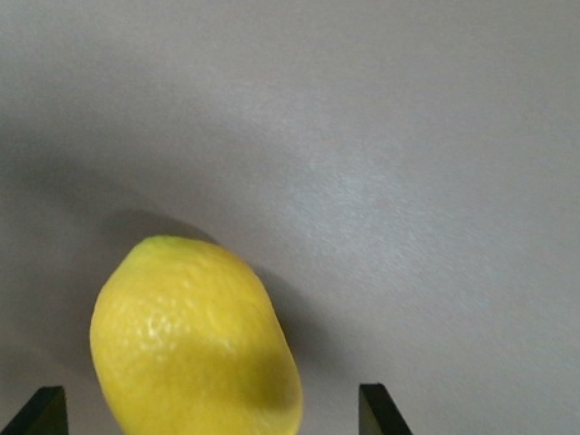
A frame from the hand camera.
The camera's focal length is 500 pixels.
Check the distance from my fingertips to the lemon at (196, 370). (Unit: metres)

0.025m

